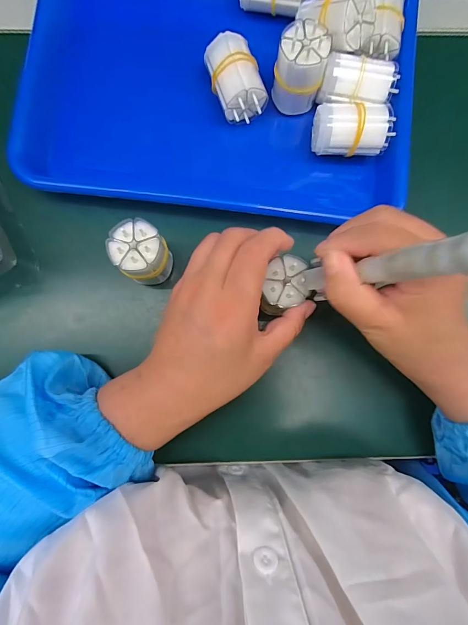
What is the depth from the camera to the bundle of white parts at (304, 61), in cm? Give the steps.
Opposite edges: (312, 20), (286, 115)
Real size across the line of sight ≈ 8.2 cm
Apparent size = √((312 − 286)² + (115 − 20)²) = 98 px
Focal length ≈ 340 px
Depth = focal length × real size ÷ apparent size = 340 × 8.2 ÷ 98 = 28.4 cm
